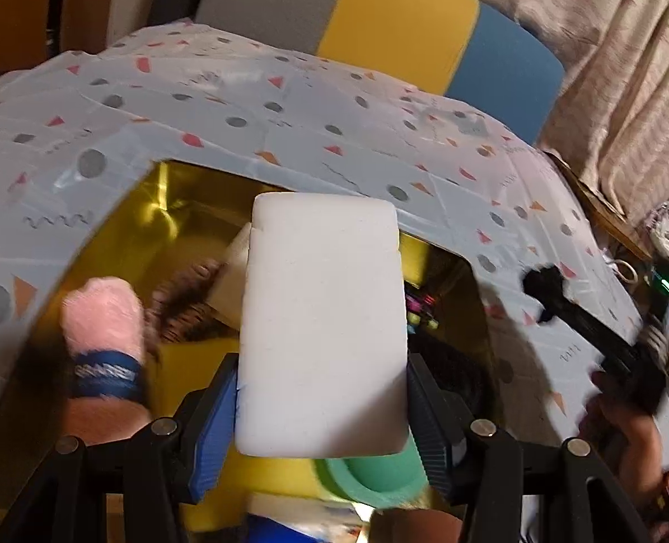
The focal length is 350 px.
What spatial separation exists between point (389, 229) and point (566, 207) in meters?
0.727

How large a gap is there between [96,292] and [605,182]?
5.018 ft

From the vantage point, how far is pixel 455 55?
795mm

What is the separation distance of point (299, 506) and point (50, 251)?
9.84 inches

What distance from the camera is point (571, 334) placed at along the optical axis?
1.308 feet

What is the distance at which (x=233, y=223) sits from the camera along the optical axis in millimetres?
278

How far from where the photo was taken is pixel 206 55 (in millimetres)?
488

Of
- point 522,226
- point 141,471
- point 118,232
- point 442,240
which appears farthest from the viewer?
point 522,226

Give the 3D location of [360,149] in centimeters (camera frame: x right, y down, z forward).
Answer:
(3.9, -17.5, 47.2)

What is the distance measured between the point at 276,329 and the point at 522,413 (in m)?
0.282

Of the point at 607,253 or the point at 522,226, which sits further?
the point at 607,253

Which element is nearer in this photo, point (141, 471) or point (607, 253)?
point (141, 471)

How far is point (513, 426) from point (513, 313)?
0.149m

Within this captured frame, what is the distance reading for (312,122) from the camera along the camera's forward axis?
19.14 inches

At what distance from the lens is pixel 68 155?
0.250 meters

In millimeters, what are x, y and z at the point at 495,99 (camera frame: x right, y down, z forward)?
(492, -518, 868)

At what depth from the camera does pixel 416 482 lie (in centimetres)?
17.5

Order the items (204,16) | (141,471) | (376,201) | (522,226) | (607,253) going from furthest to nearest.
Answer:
(607,253) → (204,16) → (522,226) → (376,201) → (141,471)

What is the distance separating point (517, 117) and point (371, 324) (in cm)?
109.2

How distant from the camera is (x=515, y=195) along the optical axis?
1.913 feet

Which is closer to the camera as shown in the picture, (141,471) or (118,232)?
(141,471)

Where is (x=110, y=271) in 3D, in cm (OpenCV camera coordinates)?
(-15.6, 0.0, 20.3)

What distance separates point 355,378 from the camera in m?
0.107
